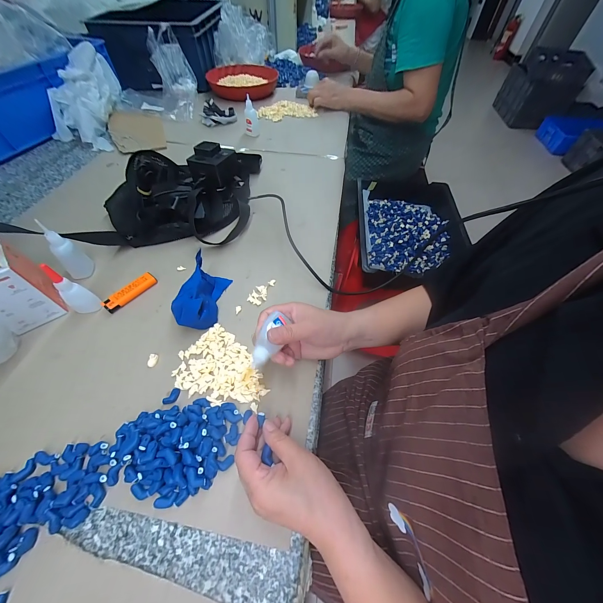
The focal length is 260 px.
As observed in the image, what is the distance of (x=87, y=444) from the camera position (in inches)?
11.18

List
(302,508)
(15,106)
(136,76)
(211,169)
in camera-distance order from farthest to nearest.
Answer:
(136,76) → (15,106) → (211,169) → (302,508)

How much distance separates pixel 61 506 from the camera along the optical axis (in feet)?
0.812

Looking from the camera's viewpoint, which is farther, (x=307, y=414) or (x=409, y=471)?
(x=307, y=414)

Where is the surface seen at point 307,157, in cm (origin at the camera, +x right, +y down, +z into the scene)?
(1.7, -37.4, 66.5)

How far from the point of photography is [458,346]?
0.216 metres

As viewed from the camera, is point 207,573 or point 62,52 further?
point 62,52

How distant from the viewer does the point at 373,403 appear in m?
0.399

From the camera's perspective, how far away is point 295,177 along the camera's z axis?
0.632 m

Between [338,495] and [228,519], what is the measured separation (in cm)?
11.6

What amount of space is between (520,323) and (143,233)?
0.537 m

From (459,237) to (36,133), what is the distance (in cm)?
124.6

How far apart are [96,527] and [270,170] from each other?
66.6 centimetres

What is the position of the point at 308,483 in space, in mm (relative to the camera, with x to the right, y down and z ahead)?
(6, 157, 220)

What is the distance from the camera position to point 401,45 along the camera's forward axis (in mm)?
688

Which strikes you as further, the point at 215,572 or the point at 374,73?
the point at 374,73

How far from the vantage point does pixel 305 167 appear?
646 mm

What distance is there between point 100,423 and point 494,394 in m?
0.395

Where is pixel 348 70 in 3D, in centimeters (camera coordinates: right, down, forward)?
(19.5, -95.0, 105.4)

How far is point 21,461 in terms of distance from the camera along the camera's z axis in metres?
0.279

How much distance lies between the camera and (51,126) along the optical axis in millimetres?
705

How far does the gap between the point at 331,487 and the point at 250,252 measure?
1.224 ft

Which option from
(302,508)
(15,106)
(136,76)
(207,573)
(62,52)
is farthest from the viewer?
(136,76)
